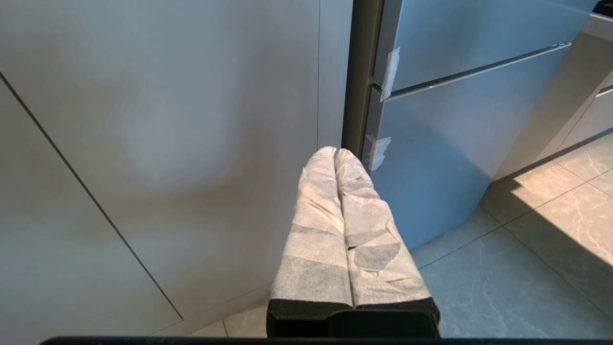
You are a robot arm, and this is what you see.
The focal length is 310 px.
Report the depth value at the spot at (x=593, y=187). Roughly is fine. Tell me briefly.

The spot at (x=593, y=187) is at a depth of 1.6 m.

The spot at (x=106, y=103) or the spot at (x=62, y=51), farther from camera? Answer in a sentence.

Looking at the spot at (x=106, y=103) and the spot at (x=62, y=51), the one further back is the spot at (x=106, y=103).

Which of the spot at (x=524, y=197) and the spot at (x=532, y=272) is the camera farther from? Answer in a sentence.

Of the spot at (x=524, y=197) and the spot at (x=532, y=272), the one sitting further away is the spot at (x=524, y=197).

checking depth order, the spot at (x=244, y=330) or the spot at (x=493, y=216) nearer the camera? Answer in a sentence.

Comparing how far the spot at (x=244, y=330) and the spot at (x=493, y=216) are from the camera, the nearer is the spot at (x=244, y=330).

